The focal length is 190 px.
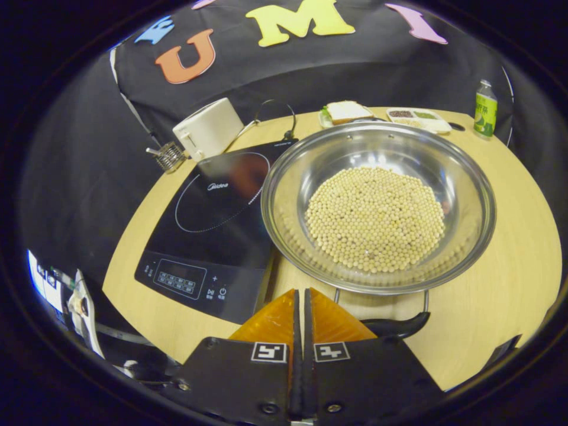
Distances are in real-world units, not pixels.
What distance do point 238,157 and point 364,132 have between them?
0.254m

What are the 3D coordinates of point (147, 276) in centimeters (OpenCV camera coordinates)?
(-22.1, 11.2, 23.0)

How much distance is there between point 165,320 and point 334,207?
348 millimetres

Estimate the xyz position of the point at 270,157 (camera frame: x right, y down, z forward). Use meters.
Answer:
(-0.027, -0.117, 0.336)

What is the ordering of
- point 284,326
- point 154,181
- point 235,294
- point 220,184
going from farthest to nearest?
point 154,181 > point 220,184 > point 235,294 > point 284,326

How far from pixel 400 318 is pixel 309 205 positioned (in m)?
0.204

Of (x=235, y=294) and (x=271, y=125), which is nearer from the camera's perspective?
(x=235, y=294)

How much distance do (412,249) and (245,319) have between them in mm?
201

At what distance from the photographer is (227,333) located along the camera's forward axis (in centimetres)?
19.5

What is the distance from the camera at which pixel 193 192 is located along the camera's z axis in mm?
340

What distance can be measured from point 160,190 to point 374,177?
0.620m

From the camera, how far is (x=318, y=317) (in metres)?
0.098

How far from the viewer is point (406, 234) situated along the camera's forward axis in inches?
7.58

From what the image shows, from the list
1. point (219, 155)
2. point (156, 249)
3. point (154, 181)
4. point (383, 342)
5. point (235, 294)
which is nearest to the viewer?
point (383, 342)

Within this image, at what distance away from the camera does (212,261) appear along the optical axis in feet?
0.708

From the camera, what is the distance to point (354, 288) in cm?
13.6

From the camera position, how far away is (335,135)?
0.898 ft

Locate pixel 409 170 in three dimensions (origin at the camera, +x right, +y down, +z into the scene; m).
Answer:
(0.194, -0.078, 0.242)

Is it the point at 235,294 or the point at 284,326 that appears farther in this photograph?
the point at 235,294

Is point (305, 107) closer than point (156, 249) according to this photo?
No

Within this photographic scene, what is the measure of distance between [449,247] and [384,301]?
0.338 ft

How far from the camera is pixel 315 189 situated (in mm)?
278

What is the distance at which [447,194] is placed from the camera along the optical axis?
191mm
